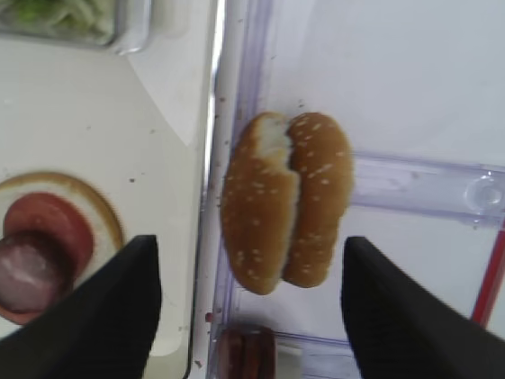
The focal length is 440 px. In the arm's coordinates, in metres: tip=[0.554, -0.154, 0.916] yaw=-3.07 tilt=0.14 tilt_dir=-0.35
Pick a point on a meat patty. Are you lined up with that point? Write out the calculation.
Meat patty: pixel (28, 270)
Going straight down, the gripper lands at: (268, 184)
Gap right in the image ≈ -0.137 m
Gap up in the image ≈ -0.075 m
Image right, in the arm's axes = (cos(yaw), sin(yaw)) = (cos(-3.07), sin(-3.07)) = (-0.997, -0.072)
Image up, in the arm's axes = (-sin(yaw), cos(yaw)) = (0.072, -0.997)
Move = gap right × image right + gap up × image up = -0.137 × (-0.997, -0.072) + (-0.075) × (0.072, -0.997) = (0.131, 0.085) m
Target = tip + move = (0.554, -0.154) + (0.131, 0.085) = (0.685, -0.069) m
Distance to move = √(0.131² + 0.085²) = 0.156 m
Lined up (within 0.02 m)? 0.156 ≥ 0.02, so no
